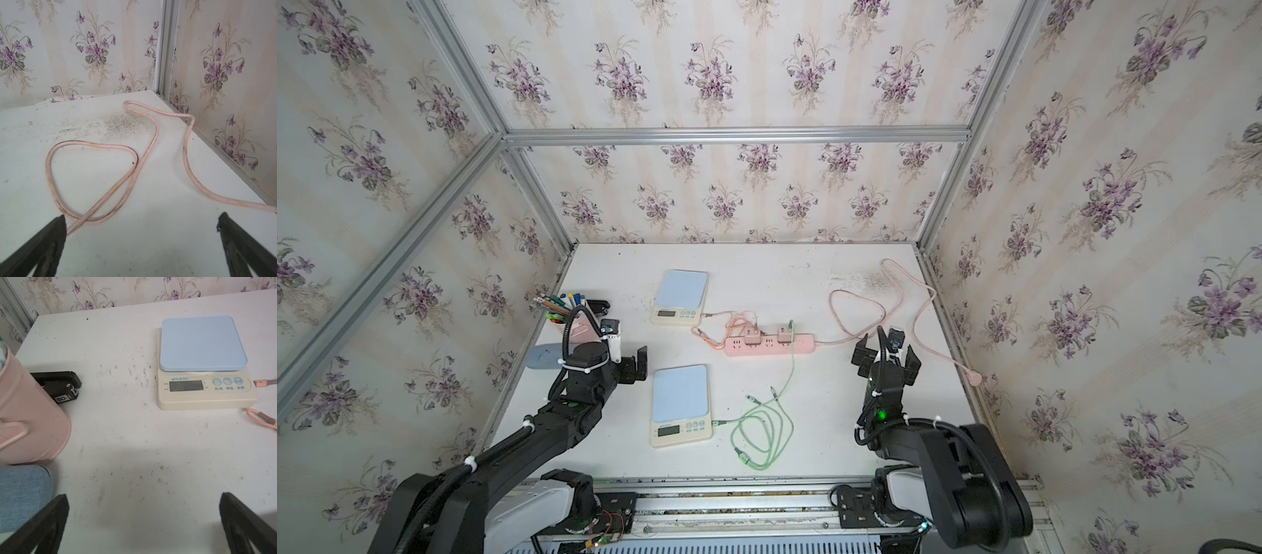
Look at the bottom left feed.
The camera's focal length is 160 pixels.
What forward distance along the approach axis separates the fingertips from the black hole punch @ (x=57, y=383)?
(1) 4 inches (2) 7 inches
(2) 7 inches
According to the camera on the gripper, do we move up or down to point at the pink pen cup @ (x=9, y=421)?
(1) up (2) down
(1) up
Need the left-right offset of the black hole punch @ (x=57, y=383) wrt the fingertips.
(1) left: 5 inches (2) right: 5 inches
(1) left: 5 inches
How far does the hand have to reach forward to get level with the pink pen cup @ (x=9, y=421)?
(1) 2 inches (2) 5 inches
(1) 2 inches
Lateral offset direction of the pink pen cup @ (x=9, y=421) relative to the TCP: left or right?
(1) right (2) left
(2) left
